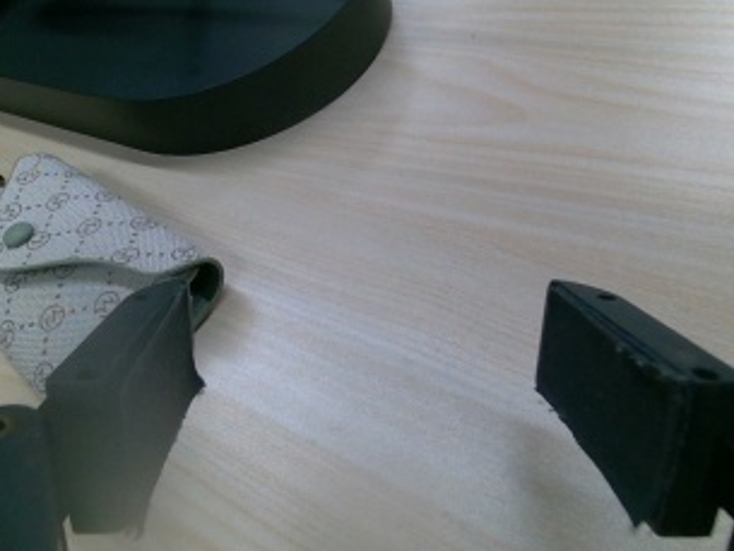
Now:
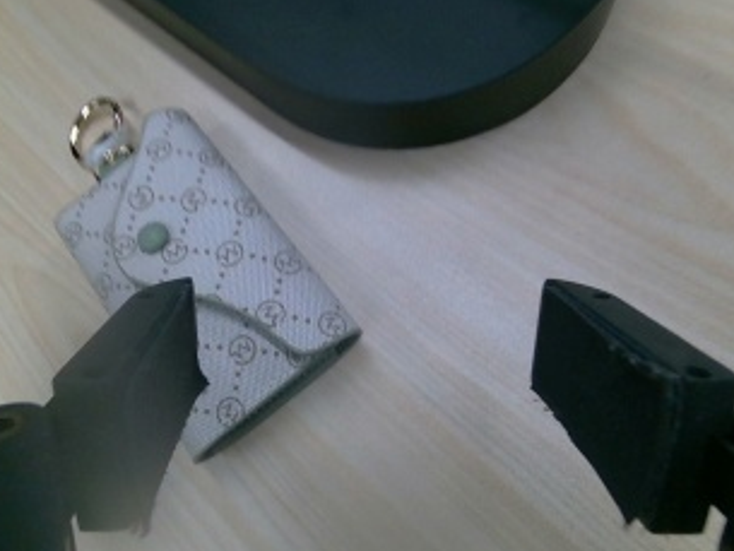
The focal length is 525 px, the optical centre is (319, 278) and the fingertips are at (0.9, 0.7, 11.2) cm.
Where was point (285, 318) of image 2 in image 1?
[139, 256]
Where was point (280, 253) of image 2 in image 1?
[137, 218]
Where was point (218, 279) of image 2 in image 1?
[77, 245]
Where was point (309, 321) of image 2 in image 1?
[162, 254]
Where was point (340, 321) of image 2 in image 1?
[193, 252]
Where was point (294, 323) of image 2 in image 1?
[147, 257]
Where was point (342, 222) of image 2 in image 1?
[204, 206]
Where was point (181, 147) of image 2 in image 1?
[48, 172]
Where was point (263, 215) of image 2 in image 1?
[122, 200]
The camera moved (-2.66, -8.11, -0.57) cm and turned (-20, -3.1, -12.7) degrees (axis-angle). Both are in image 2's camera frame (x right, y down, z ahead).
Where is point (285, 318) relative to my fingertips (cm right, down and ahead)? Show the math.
Same point in image 1: (139, 256)
Lens distortion: small
With the camera's turn undone = (139, 256) rotated by (20, 3.1, 12.7) degrees = (186, 25)
Shift in y = 25 − 318 = -293 px
Pixels from centre = 25 − 278 = -253 px
Depth = (focal length × move down − pixels from centre × move ahead) ÷ shift = (525 × (-8.11) − (-253) × (-0.57)) ÷ (-293) = (-4257.75 − 144.21) ÷ (-293) = -4401.96 ÷ (-293) = 15.0 cm
Right of the camera = (x − centre x) × depth ÷ focal length = (285 − 319) × 15.0 ÷ 525 = -1.0 cm
Down from the camera = (y − centre y) × depth ÷ focal length = (318 − 278) × 15.0 ÷ 525 = 1.1 cm
From the fingertips = (right, down, depth) − fingertips = (-1.0, 1.1, 15.0) − (0.9, 0.7, 11.2) = (-1.9, 0.4, 3.8) cm
Between the fingers? no
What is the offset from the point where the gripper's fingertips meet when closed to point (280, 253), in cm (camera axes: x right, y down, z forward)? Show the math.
Same point in image 1: (137, 218)
Lens distortion: small
With the camera's turn undone = (137, 218) rotated by (20, 3.1, 12.7) degrees = (189, -21)
Shift in y = -21 − 253 = -274 px
Pixels from centre = -21 − 278 = -299 px
Depth = (focal length × move down − pixels from centre × move ahead) ÷ shift = (525 × (-8.11) − (-299) × (-0.57)) ÷ (-274) = (-4257.75 − 170.43) ÷ (-274) = -4428.18 ÷ (-274) = 16.2 cm
Right of the camera = (x − centre x) × depth ÷ focal length = (280 − 319) × 16.2 ÷ 525 = -1.2 cm
Down from the camera = (y − centre y) × depth ÷ focal length = (253 − 278) × 16.2 ÷ 525 = -0.8 cm
From the fingertips = (right, down, depth) − fingertips = (-1.2, -0.8, 16.2) − (0.9, 0.7, 11.2) = (-2.1, -1.5, 5.0) cm
Between the fingers? no
